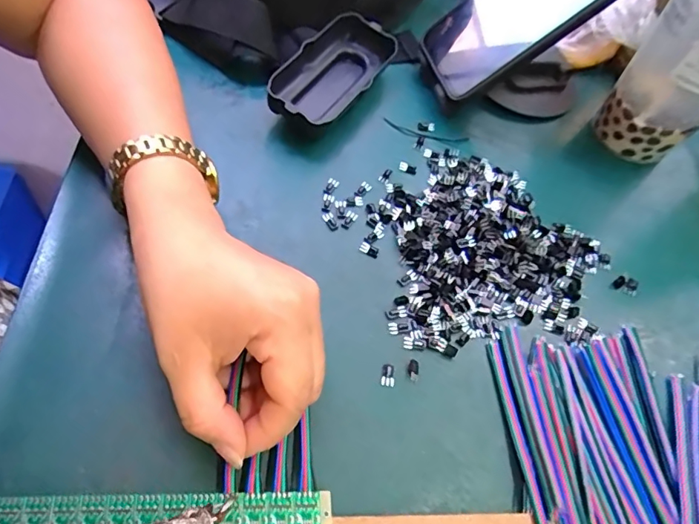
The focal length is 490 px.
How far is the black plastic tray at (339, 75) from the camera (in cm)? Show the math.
Edge pixels: (375, 23), (284, 115)
Actual size ≈ 9.4 cm
Size in the image = √((375 − 284)² + (115 − 23)²) = 129 px
Depth = focal length × actual size ÷ size in the image = 490 × 9.4 ÷ 129 = 35.7 cm
